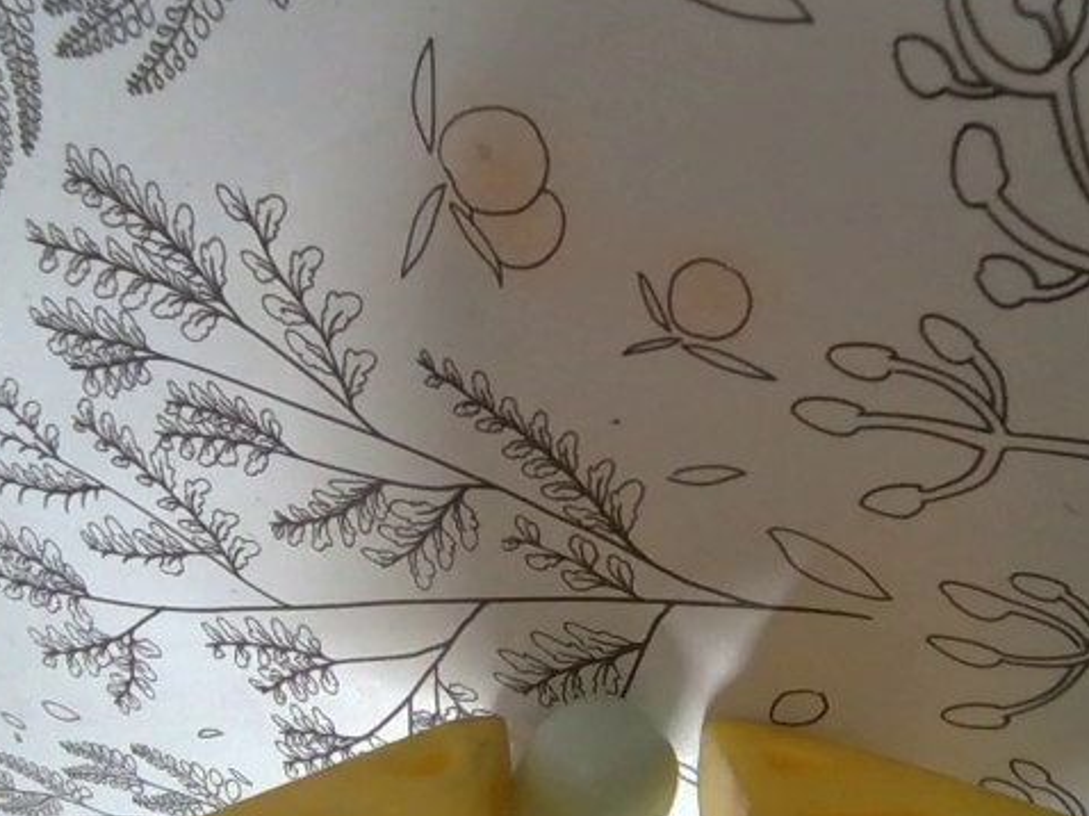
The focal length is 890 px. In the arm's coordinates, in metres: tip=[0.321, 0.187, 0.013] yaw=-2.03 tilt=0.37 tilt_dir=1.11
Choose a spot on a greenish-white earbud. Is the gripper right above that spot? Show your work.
Greenish-white earbud: at (591, 812)
Where the gripper would land: (608, 753)
Gap right in the picture ≈ 0.001 m
Gap up in the picture ≈ 0.000 m
Picture right, in the arm's axes = (cos(yaw), sin(yaw)) = (cos(-2.03), sin(-2.03)) = (-0.443, -0.896)
Picture up, in the arm's axes = (-sin(yaw), cos(yaw)) = (0.896, -0.443)
Move = gap right · picture right + gap up · picture up = 0.001 · (-0.443, -0.896) + 0.000 · (0.896, -0.443) = (0.000, -0.001) m
New position = tip + move = (0.321, 0.187) + (0.000, -0.001) = (0.321, 0.186) m
Distance to move = √(0.000² + (-0.001)²) = 0.001 m
Lined up (within 0.02 m)? 0.001 < 0.02, so yes
